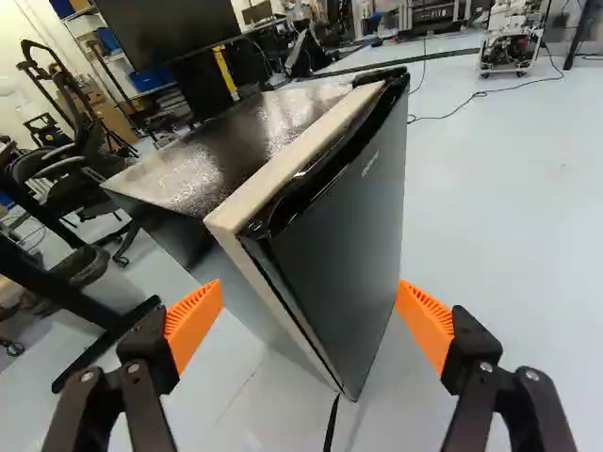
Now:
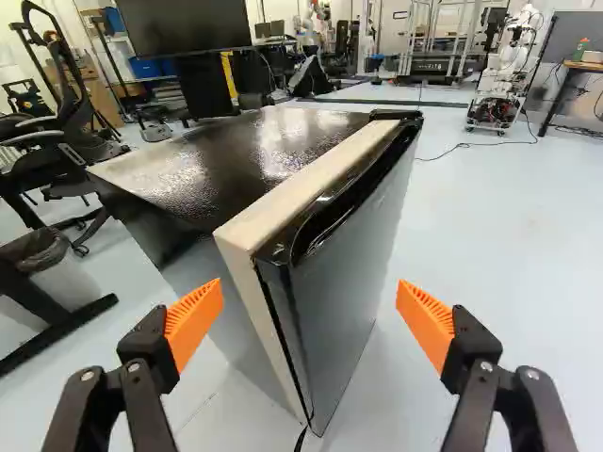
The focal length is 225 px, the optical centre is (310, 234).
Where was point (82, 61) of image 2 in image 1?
[88, 86]
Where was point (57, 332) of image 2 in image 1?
[113, 336]
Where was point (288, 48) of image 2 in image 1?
[279, 28]
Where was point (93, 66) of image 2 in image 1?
[99, 89]
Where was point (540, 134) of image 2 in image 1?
[566, 67]
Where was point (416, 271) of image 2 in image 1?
[438, 236]
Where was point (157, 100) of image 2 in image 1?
[163, 110]
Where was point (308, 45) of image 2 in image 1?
[299, 20]
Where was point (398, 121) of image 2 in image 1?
[382, 83]
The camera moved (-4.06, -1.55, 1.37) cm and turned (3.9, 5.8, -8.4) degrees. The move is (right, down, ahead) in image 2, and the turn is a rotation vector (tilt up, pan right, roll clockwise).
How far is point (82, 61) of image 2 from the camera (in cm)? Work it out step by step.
Same point in image 1: (88, 86)
Lens distortion: too large to triangulate
Estimated depth ≈ 352.7 cm
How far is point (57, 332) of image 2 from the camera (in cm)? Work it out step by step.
Same point in image 1: (113, 336)
Lens distortion: too large to triangulate
Estimated depth ≈ 93.4 cm
